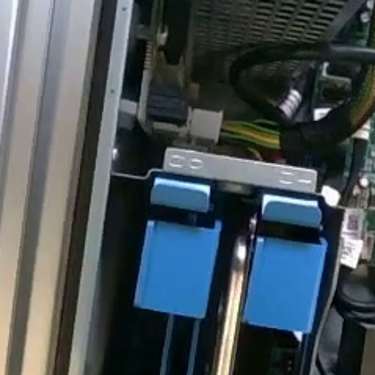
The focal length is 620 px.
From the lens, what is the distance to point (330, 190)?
0.26 m

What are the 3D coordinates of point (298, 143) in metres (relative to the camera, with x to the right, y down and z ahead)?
(0.045, -0.017, 0.249)

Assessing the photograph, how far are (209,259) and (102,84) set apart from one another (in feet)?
0.19

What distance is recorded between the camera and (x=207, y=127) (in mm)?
233

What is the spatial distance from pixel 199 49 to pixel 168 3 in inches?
2.41

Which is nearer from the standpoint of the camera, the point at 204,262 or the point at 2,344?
the point at 204,262

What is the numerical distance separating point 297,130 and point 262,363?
0.10m

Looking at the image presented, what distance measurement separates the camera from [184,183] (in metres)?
0.18

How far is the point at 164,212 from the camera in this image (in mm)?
179

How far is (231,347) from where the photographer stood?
0.18 metres

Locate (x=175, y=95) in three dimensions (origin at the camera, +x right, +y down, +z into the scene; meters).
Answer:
(-0.004, -0.028, 0.194)

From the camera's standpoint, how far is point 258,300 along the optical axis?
0.18m

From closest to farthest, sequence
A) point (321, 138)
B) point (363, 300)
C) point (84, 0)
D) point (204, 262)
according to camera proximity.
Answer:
point (204, 262)
point (321, 138)
point (363, 300)
point (84, 0)

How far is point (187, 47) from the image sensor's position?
22.0cm

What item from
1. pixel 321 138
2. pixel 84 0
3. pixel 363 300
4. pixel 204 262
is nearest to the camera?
pixel 204 262

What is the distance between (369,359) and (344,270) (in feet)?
0.28

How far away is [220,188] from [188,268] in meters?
0.03

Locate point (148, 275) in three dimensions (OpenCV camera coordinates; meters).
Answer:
(-0.011, 0.026, 0.178)

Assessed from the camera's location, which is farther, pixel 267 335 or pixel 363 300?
pixel 363 300

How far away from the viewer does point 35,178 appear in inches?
13.40

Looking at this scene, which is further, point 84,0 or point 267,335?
point 84,0

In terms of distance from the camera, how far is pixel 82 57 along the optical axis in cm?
34.2

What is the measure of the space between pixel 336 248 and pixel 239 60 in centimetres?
10.3
